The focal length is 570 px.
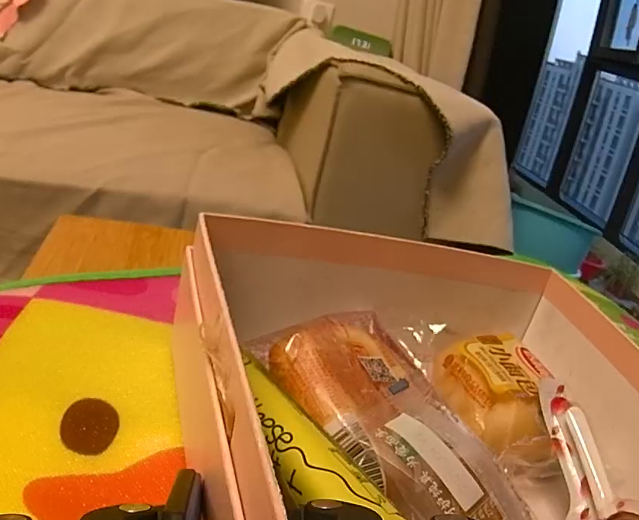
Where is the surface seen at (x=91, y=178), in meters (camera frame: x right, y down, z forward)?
(-0.308, -0.119, 0.735)

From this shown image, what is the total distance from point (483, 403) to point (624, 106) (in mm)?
3319

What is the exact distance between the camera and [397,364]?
22.2 centimetres

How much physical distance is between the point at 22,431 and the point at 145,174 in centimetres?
64.1

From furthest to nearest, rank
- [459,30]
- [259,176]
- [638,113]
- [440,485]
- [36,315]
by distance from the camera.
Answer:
[638,113] → [459,30] → [259,176] → [36,315] → [440,485]

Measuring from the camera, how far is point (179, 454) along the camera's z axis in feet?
0.625

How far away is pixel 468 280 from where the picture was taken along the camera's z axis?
28.0 centimetres

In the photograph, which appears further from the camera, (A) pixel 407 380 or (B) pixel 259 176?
(B) pixel 259 176

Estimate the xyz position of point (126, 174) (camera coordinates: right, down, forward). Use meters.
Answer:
(-0.265, -0.125, 0.759)

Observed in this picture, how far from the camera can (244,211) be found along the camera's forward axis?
776 millimetres

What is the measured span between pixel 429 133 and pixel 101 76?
2.705 feet

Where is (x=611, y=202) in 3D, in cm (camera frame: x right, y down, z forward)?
(166.5, -37.2, 293.7)

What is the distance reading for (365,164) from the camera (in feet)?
2.590

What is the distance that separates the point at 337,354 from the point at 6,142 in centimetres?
75.7

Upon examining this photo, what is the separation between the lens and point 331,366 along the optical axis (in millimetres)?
205

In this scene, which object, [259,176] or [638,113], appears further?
[638,113]

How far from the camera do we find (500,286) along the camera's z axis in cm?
28.4

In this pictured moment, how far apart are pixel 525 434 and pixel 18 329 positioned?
0.739 feet

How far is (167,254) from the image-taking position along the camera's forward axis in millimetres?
364

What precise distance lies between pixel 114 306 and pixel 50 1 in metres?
1.207

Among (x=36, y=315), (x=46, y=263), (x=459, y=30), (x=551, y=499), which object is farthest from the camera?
(x=459, y=30)

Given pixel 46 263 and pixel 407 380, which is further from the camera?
pixel 46 263

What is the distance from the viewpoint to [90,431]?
0.187 meters
